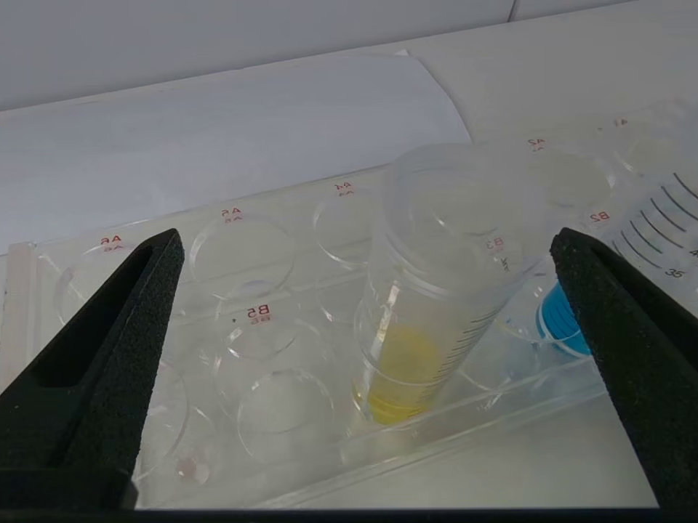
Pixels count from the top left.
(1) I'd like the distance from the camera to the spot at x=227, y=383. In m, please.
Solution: 0.189m
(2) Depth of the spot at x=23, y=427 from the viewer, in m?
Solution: 0.063m
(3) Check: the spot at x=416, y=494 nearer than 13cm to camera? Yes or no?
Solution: no
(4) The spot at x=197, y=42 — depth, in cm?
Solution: 28.9cm
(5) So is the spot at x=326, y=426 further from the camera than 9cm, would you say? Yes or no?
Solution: yes
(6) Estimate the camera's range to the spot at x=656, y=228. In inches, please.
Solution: 4.8in
